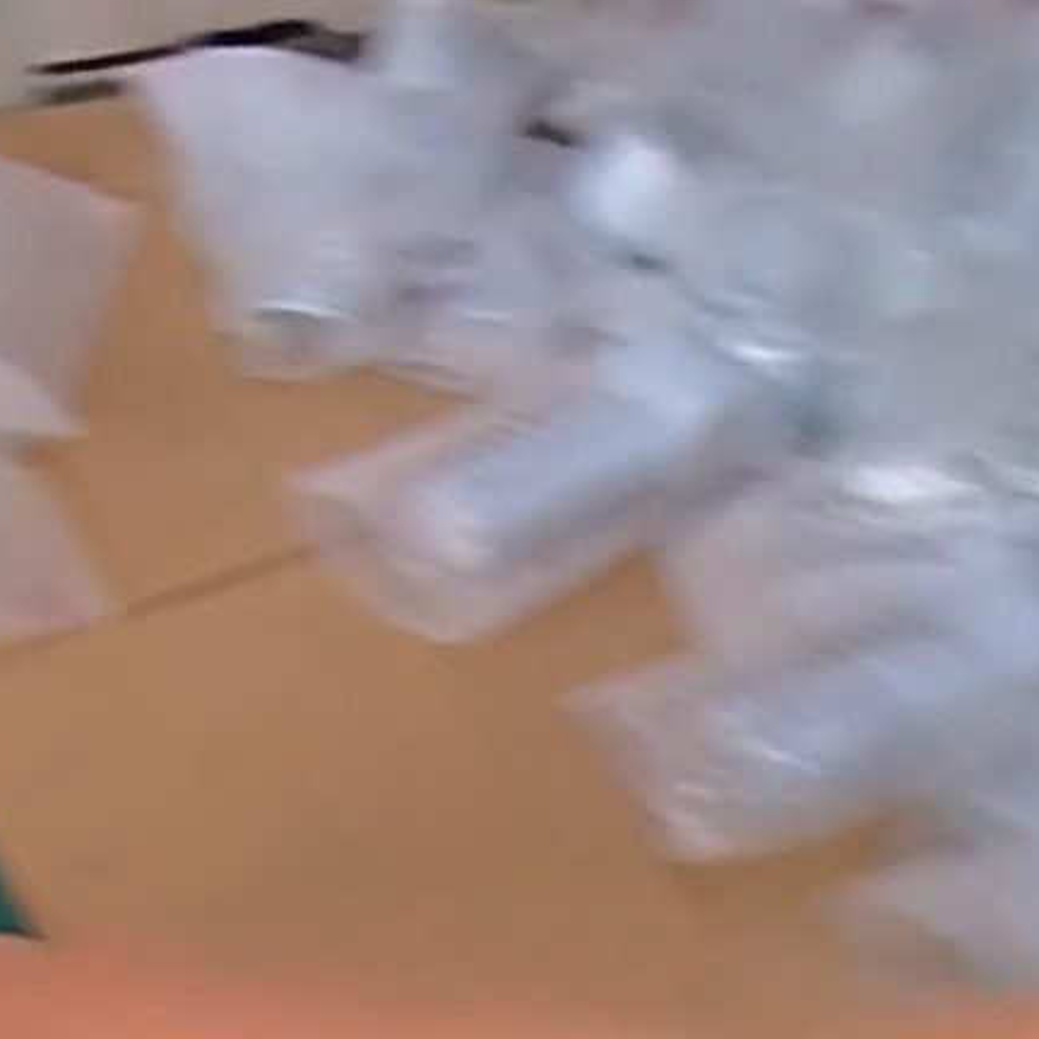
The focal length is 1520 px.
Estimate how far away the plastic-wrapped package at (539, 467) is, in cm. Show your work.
Edges: (339, 575), (781, 394)
Real size ≈ 19.8 cm
Apparent size = √((781 - 339)² + (575 - 394)²) = 478 px
Distance = focal length · real size / apparent size = 1520 · 19.8 / 478 = 63.0 cm
